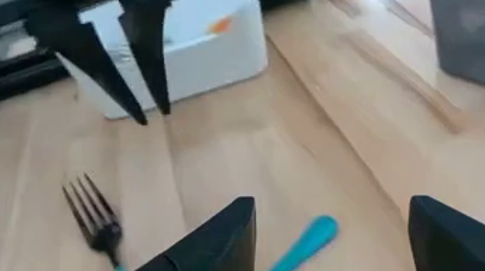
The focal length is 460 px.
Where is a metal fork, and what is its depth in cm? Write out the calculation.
Pixel: (94, 213)
Edge pixels: (84, 237), (116, 218)
Size in pixels = √((116 - 84)² + (237 - 218)²) = 37 px
True size ≈ 2.6 cm
Depth = focal length · true size / size in pixels = 460 · 2.6 / 37 = 32.3 cm
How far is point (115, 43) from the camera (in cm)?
43.8
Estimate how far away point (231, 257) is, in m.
0.076
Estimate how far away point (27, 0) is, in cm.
25.2
